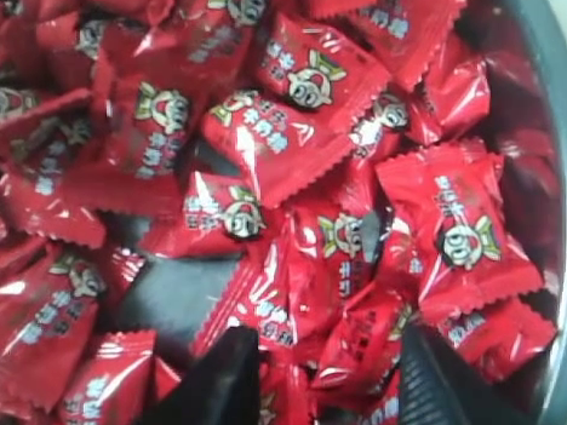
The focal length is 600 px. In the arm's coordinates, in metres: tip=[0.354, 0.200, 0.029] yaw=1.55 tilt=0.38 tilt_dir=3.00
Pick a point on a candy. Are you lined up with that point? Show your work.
Candy: at (361, 349)
Going straight down, the gripper lands at: (326, 341)
Error right in the image ≈ 0.009 m
Error up in the image ≈ -0.002 m
Image right, in the arm's axes = (cos(yaw), sin(yaw)) = (cos(1.55), sin(1.55)) = (0.021, 1.000)
Image up, in the arm's axes = (-sin(yaw), cos(yaw)) = (-1.000, 0.021)
Move = error right × image right + error up × image up = 0.009 × (0.021, 1.000) + (-0.002) × (-1.000, 0.021) = (0.002, 0.009) m
New position = tip + move = (0.354, 0.200) + (0.002, 0.009) = (0.356, 0.209) m
Length of the move = √(0.002² + 0.009²) = 0.009 m
Lined up (within 0.02 m)? 0.009 < 0.02, so yes
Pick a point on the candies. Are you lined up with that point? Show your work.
Candies: at (302, 88)
Going straight down, the gripper lands at: (326, 341)
Error right in the image ≈ -0.007 m
Error up in the image ≈ 0.063 m
Image right, in the arm's axes = (cos(yaw), sin(yaw)) = (cos(1.55), sin(1.55)) = (0.021, 1.000)
Image up, in the arm's axes = (-sin(yaw), cos(yaw)) = (-1.000, 0.021)
Move = error right × image right + error up × image up = -0.007 × (0.021, 1.000) + 0.063 × (-1.000, 0.021) = (-0.063, -0.006) m
New position = tip + move = (0.354, 0.200) + (-0.063, -0.006) = (0.291, 0.194) m
Length of the move = √((-0.063)² + (-0.006)²) = 0.063 m
Lined up (within 0.02 m)? 0.063 ≥ 0.02, so no
